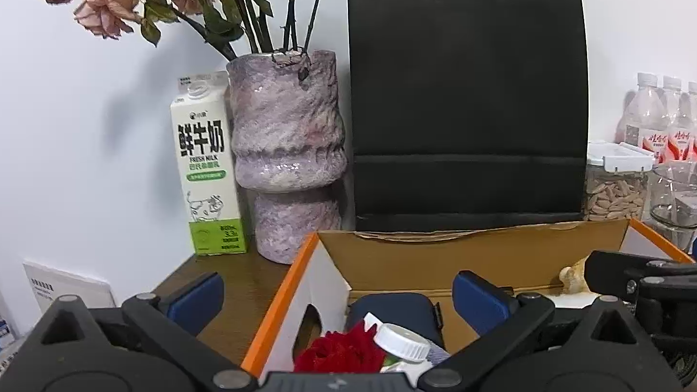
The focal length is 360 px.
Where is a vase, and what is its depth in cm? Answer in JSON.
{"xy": [287, 120], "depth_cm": 35.5}
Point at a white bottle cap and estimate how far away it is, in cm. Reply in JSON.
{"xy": [396, 340], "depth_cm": 17.0}
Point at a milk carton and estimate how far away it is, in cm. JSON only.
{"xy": [198, 111], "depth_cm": 40.1}
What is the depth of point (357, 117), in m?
0.358
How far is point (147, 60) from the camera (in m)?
0.502
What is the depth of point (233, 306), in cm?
33.5
